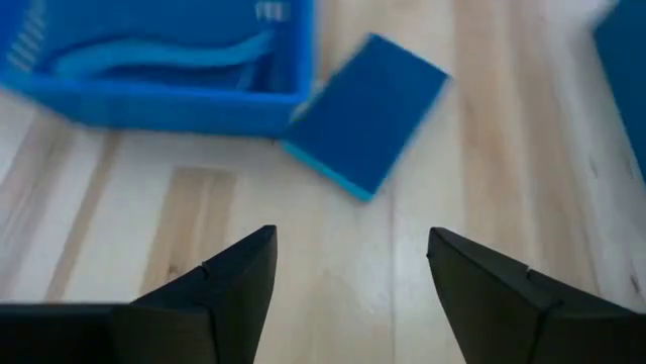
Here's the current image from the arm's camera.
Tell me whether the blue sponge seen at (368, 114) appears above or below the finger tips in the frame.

In the frame, the blue sponge seen at (368, 114) is above the finger tips.

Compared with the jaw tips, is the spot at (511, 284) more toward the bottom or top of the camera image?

The spot at (511, 284) is nearer the bottom of the camera image than the jaw tips.

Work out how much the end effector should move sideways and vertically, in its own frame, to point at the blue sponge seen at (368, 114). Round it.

The gripper should go 1 inch to the right and 1 inch up.

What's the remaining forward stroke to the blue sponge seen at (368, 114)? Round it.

5 inches along the approach axis.

